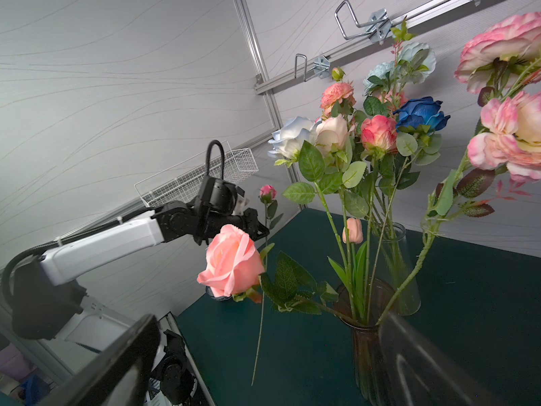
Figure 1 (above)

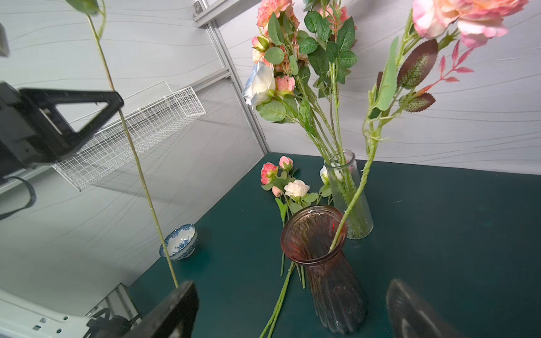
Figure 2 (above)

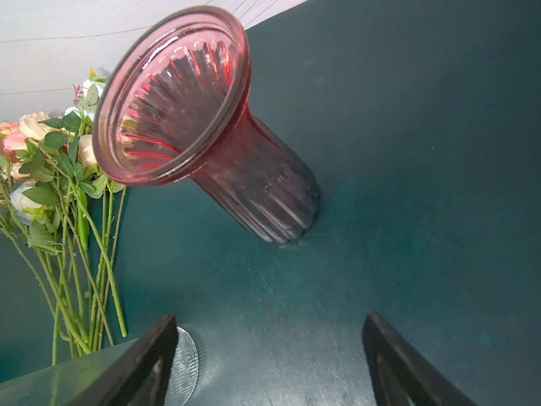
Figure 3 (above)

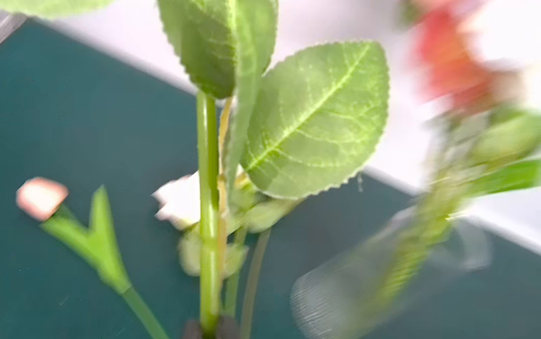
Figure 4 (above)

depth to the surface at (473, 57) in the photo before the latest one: 286 mm
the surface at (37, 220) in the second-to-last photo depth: 421 mm
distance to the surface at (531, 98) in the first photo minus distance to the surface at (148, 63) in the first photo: -573 mm
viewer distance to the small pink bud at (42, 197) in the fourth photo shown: 375 mm
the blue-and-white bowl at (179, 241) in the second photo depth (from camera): 729 mm
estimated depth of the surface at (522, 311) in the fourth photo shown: 633 mm
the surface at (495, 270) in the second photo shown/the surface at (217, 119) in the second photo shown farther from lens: the surface at (217, 119) in the second photo shown
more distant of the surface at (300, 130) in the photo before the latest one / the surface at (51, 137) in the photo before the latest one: the surface at (51, 137) in the photo before the latest one
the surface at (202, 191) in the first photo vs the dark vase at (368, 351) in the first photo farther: the surface at (202, 191) in the first photo
